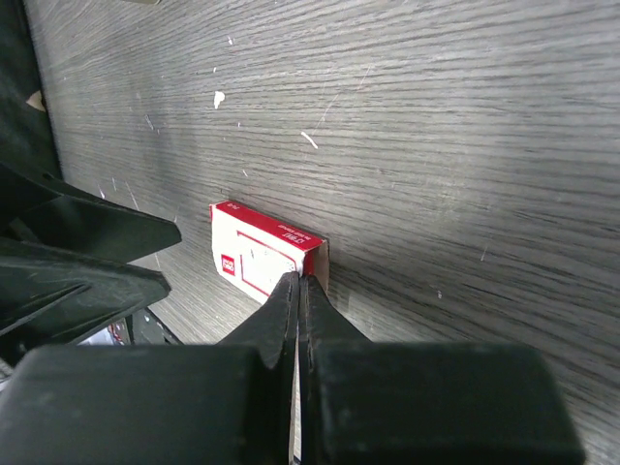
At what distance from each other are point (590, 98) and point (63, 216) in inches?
9.57

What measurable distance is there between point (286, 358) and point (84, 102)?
0.386 m

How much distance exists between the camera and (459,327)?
0.365 ft

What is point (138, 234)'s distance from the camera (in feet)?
0.760

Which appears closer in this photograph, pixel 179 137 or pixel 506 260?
pixel 506 260

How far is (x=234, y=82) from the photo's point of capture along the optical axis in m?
0.165

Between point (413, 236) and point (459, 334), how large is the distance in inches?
1.25

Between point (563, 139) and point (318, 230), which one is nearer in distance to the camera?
point (563, 139)

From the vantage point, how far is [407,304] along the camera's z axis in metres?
0.124

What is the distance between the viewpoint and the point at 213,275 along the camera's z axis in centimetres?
23.5

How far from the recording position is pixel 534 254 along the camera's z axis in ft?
0.296

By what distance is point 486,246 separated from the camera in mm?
99

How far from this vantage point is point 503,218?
0.094 m

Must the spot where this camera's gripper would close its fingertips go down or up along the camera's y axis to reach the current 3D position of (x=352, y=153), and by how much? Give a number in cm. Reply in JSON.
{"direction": "up", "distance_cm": 4.5}

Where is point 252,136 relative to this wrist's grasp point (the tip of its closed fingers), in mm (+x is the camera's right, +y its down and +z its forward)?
(-21, -62, 17)

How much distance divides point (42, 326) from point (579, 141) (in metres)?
0.225

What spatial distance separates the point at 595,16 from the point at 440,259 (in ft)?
0.209

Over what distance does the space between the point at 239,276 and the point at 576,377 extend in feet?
0.441

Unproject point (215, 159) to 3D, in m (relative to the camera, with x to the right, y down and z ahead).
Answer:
(-0.046, -0.040, 0.196)

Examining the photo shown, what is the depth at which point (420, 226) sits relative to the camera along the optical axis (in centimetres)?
11.2

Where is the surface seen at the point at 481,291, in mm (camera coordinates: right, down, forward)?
(48, 15, 103)

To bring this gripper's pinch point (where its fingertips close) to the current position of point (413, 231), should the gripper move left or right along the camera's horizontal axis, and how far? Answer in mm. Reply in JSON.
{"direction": "right", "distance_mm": 35}

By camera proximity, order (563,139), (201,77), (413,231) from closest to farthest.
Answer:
(563,139)
(413,231)
(201,77)

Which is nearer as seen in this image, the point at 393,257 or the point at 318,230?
the point at 393,257

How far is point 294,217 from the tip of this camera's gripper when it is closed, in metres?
0.027

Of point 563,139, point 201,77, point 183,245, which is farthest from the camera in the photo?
point 183,245

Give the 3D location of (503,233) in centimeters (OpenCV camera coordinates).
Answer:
(5.0, -0.1, 9.5)
